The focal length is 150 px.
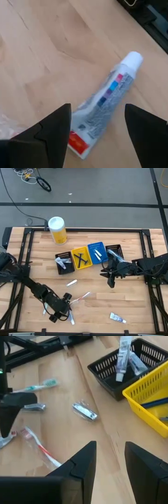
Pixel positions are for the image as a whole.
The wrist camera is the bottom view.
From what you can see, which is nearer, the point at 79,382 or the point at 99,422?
the point at 99,422

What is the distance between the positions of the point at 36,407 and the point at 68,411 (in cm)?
8.5

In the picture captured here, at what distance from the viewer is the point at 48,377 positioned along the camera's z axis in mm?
471

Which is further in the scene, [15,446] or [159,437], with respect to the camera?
[15,446]

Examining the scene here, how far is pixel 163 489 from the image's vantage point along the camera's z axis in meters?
0.05

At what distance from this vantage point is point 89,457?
7.8 centimetres

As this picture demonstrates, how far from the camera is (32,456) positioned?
1.062 feet

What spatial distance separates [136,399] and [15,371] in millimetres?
448

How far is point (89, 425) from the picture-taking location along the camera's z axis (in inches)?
12.78

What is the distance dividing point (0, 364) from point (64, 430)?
6.89 inches

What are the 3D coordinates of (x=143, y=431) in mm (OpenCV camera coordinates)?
(114, 22, 279)

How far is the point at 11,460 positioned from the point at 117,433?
228 mm

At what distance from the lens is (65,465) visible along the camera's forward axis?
0.07 metres

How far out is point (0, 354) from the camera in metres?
0.30

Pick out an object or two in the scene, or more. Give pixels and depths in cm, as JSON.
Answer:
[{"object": "teal toothbrush", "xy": [51, 382], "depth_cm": 43.9}]

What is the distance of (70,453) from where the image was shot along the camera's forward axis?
11.79 inches

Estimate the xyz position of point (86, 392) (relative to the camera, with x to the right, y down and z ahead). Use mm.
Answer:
(7, -69, 385)

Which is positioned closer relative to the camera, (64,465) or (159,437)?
(64,465)
